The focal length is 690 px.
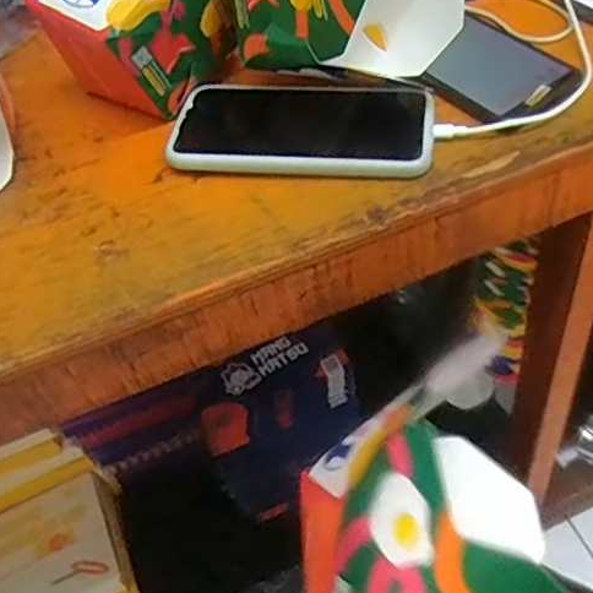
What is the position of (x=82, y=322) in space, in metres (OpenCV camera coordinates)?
(-0.117, 0.014, 0.387)

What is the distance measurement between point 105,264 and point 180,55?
0.159 metres

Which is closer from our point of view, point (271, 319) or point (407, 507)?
point (407, 507)

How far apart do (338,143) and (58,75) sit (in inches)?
9.32

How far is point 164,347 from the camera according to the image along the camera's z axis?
0.412 meters

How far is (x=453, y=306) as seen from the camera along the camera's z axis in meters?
1.071

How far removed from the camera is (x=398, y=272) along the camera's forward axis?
17.35 inches

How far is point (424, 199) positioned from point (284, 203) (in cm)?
8.6

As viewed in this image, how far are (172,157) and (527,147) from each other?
22.9 cm

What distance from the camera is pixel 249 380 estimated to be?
2.666ft

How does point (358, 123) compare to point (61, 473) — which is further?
point (61, 473)

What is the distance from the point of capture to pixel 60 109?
20.56 inches

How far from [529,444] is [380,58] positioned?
0.509 m

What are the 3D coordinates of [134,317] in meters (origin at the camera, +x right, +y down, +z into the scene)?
(-0.089, 0.011, 0.386)

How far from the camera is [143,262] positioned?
1.342 feet

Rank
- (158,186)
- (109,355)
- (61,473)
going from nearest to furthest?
(109,355)
(158,186)
(61,473)

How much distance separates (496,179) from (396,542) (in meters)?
0.254

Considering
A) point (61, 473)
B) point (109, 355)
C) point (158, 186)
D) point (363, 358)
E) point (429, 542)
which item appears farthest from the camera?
point (363, 358)

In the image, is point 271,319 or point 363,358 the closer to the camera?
point 271,319

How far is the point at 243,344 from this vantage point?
17.17 inches

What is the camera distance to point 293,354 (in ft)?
2.698

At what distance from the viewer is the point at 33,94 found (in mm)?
537

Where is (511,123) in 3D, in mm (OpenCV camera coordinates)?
(140, -113, 432)
